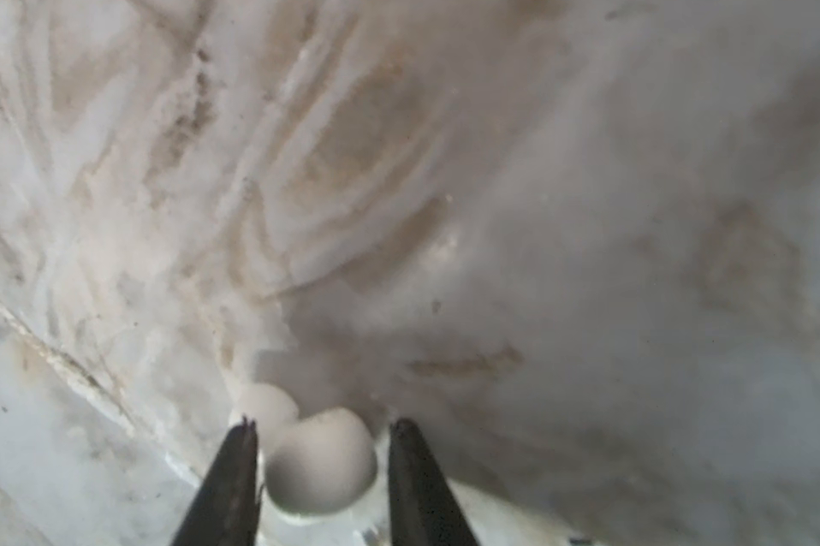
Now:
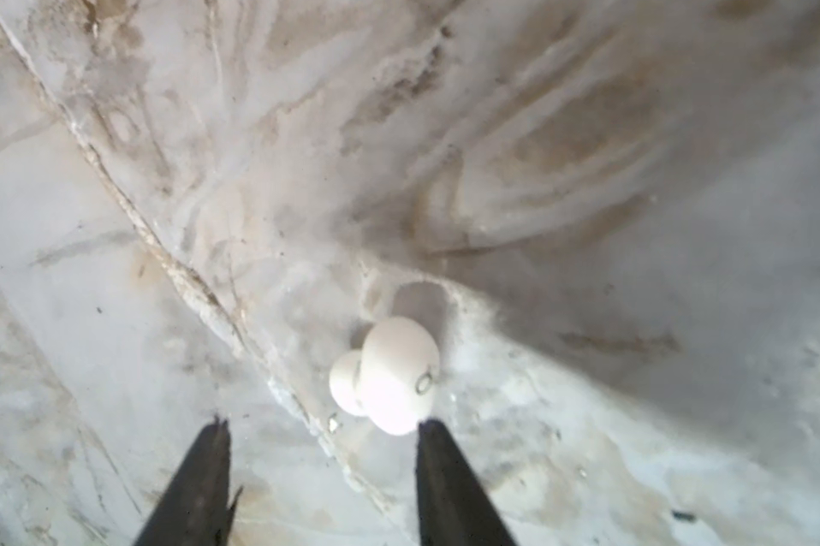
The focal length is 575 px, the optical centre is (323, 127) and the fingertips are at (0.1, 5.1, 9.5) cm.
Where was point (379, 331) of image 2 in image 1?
[243, 389]
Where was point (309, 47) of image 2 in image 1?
[89, 100]
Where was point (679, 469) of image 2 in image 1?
[562, 491]
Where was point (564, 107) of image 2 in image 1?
[335, 114]
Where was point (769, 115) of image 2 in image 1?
[535, 80]
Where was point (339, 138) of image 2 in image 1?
[145, 191]
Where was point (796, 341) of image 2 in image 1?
[633, 331]
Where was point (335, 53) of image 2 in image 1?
[114, 101]
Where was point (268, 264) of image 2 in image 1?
[127, 337]
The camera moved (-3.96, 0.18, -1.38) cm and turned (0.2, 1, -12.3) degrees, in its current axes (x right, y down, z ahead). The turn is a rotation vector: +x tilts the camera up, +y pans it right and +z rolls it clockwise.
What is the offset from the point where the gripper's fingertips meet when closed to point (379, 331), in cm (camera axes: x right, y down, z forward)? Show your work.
Same point in image 1: (243, 389)
Lens distortion: small
Without the rotation = (243, 389) rotated by (-0.2, -1, 12.3) degrees = (178, 368)
Disparity in x = 178 - 379 = -201 px
Pixels from centre = 178 - 323 = -145 px
Depth = (focal length · move right - pixels from centre · move ahead) / disparity = (575 · (-3.96) - (-145) · (-1.38)) / (-201) = (-2277 - 200.1) / (-201) = -2477.1 / (-201) = 12.3 cm
Right of the camera ≈ 1.2 cm
Down from the camera ≈ 4.1 cm
Offset = (right, down, depth) - fingertips = (1.2, 4.1, 12.3) - (0.1, 5.1, 9.5) = (1.1, -1.0, 2.8) cm
Would the fingertips close on that exact spot? no
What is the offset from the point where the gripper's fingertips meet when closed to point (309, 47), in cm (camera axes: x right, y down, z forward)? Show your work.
Same point in image 1: (89, 100)
Lens distortion: small
Without the rotation = (89, 100) rotated by (-0.2, -1, 12.3) degrees = (88, 51)
Disparity in x = 88 - 309 = -221 px
Pixels from centre = 88 - 323 = -235 px
Depth = (focal length · move right - pixels from centre · move ahead) / disparity = (575 · (-3.96) - (-235) · (-1.38)) / (-221) = (-2277 - 324.3) / (-221) = -2601.3 / (-221) = 11.8 cm
Right of the camera = (x - centre x) · depth / focal length = (309 - 323) · 11.8 / 575 = -0.3 cm
Down from the camera = (y - centre y) · depth / focal length = (47 - 127) · 11.8 / 575 = -1.6 cm
Offset = (right, down, depth) - fingertips = (-0.3, -1.6, 11.8) - (0.1, 5.1, 9.5) = (-0.4, -6.7, 2.3) cm
Would the fingertips close on that exact spot? no
